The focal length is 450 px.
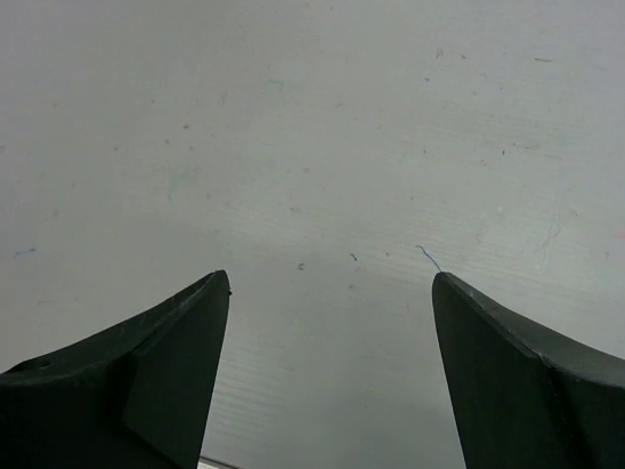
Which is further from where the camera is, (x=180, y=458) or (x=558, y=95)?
(x=558, y=95)

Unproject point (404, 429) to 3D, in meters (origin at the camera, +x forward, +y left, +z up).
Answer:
(0.235, -0.049, -0.103)

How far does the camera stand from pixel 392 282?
25.3cm

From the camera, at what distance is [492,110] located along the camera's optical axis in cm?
26.4

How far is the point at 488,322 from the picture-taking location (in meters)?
0.098

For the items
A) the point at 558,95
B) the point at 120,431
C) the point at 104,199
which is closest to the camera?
the point at 120,431

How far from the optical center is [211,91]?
30.1 centimetres

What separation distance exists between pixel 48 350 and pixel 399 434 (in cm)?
21.5

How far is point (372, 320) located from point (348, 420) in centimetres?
5.5

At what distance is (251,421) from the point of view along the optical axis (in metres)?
0.250

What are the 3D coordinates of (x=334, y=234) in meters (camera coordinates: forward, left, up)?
(0.265, -0.013, 0.000)

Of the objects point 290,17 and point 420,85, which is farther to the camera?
point 290,17

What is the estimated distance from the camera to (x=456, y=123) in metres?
0.266

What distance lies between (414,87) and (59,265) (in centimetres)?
25.1

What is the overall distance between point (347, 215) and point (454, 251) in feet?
0.214

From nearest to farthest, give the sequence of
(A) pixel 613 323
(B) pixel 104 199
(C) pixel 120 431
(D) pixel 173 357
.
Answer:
1. (C) pixel 120 431
2. (D) pixel 173 357
3. (A) pixel 613 323
4. (B) pixel 104 199

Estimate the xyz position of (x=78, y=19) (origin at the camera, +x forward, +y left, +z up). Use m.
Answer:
(0.333, 0.172, 0.157)

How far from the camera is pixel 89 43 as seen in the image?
0.326 metres

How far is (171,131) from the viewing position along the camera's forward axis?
0.299 meters

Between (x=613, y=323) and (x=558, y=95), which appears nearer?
(x=613, y=323)

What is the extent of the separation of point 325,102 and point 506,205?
5.02 inches

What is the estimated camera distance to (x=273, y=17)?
0.305 meters

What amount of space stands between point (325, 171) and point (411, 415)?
147 mm
